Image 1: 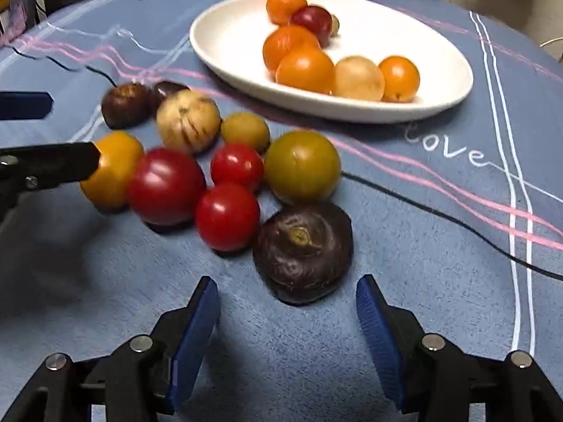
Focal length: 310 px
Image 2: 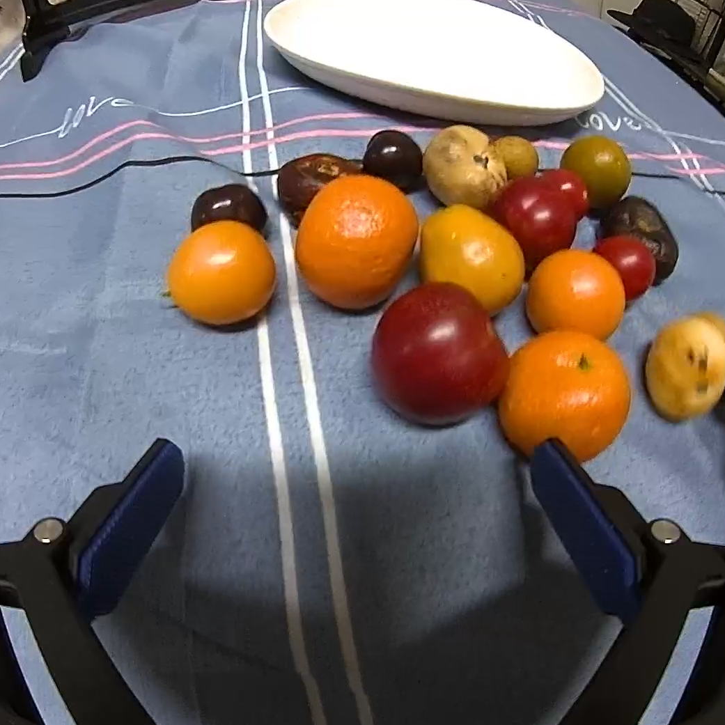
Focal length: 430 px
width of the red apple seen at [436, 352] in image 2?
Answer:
Roughly 3.8 centimetres.
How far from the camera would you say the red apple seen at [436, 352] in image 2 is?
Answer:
The camera is 11.4 centimetres from the red apple seen at [436, 352] in image 2.
